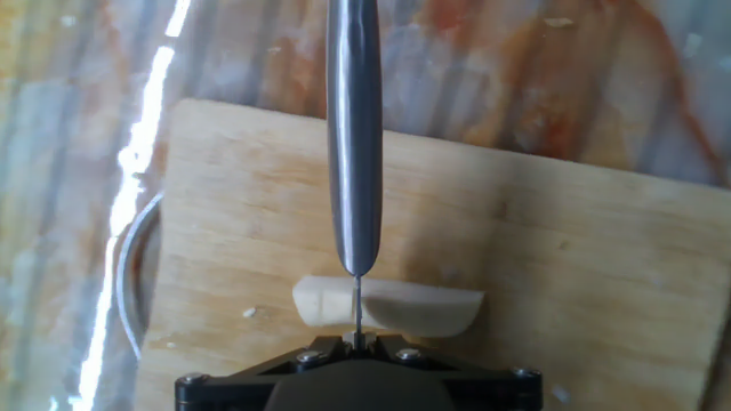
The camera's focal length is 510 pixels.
1. Could you estimate how far point (516, 21) is from the camera?
29.4 cm
2. Kindly provide the distance between point (701, 167) and point (516, 21).
13.0 cm
3. Quick one: depth of point (272, 65)?
31.9 cm
4. Order point (693, 354) and point (86, 254) by distance to the camera: which is closest?
point (693, 354)
5. depth from camera for point (701, 167)
28.5 cm
6. How far is point (639, 211) from me, looking through this camera?
27.5 cm
